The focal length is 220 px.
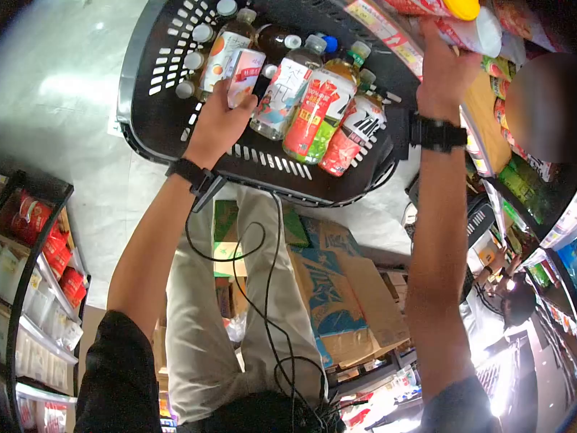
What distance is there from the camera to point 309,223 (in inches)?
39.67

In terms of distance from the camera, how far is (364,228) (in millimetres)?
1234

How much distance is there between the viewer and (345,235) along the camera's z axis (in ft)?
3.74

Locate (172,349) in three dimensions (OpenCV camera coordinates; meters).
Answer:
(-0.230, 0.261, 0.337)

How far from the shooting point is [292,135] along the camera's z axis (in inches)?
15.12

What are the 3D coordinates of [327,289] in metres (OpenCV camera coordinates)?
(0.139, 0.256, 0.742)

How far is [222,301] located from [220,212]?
0.47 metres

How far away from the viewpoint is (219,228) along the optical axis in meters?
0.78

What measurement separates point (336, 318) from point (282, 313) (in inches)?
11.31

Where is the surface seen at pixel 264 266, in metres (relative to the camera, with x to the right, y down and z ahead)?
(-0.062, 0.129, 0.559)

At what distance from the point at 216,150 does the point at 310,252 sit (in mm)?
658

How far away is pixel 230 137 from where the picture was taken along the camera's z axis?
27.8 centimetres

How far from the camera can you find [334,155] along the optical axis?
1.440ft

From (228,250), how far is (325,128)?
569 millimetres

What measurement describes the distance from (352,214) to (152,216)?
1.05 m

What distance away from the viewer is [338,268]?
87.4 centimetres

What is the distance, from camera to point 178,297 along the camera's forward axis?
15.61 inches
